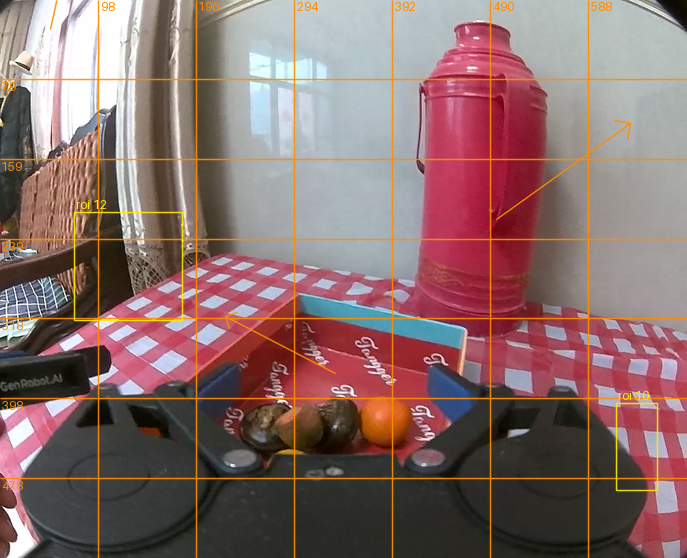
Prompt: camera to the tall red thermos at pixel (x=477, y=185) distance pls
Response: 279 mm

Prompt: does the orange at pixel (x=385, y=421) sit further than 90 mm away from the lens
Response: yes

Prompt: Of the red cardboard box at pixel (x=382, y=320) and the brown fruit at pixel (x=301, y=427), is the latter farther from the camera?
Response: no

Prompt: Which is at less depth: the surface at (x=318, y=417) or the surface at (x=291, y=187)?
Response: the surface at (x=318, y=417)

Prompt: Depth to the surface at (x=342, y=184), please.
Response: 514 mm

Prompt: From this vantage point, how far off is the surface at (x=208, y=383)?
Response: 106 mm

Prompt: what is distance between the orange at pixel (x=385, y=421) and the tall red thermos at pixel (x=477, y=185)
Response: 232 mm

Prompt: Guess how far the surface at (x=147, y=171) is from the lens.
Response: 528 mm

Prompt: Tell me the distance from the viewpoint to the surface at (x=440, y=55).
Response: 357 mm

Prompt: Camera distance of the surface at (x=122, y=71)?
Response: 446 mm

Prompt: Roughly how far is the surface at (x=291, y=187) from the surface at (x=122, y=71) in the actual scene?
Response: 481 mm

